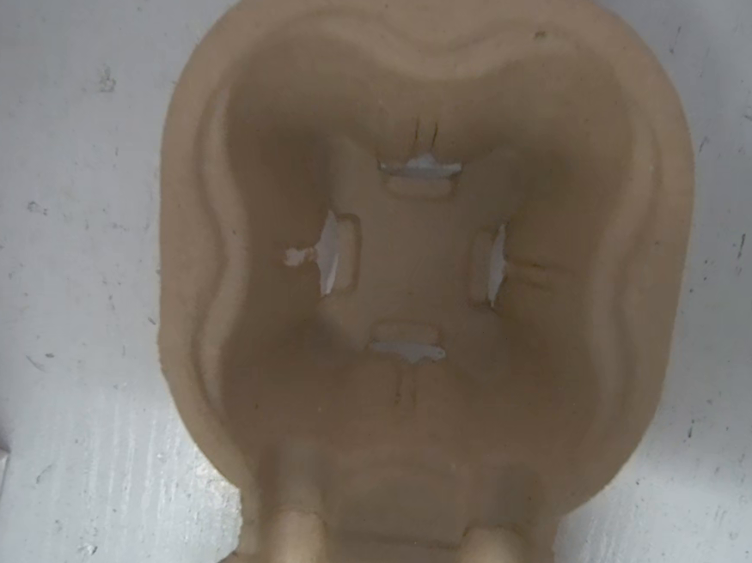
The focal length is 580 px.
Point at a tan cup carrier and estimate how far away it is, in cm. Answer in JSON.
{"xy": [423, 234], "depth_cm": 15.0}
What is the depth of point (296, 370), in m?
0.142
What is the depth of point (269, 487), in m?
0.122
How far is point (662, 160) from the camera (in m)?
0.100
